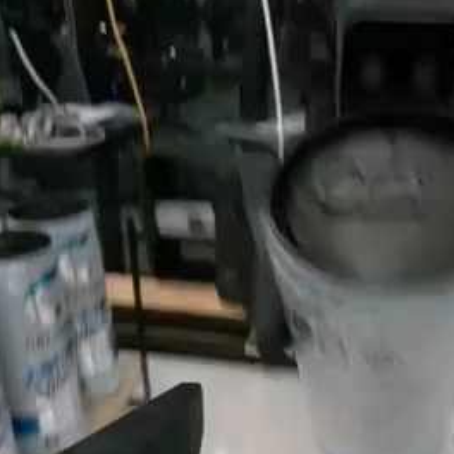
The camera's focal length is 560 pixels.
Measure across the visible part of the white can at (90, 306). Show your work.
Physical span ~ 14.8 cm
Opposite edges: (43, 203), (120, 372)
Span in the image = sqrt((120 - 43)**2 + (372 - 203)**2) = 186 px
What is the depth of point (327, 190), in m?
0.121
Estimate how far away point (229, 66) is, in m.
3.084
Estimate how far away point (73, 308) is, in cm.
37.3
